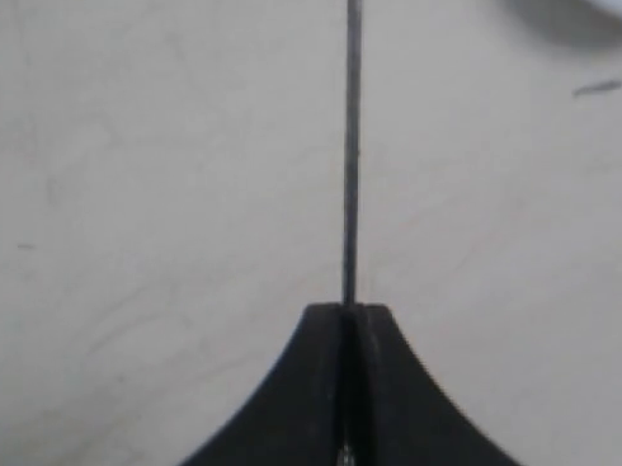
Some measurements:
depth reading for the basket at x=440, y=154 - Not found
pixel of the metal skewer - x=350, y=98
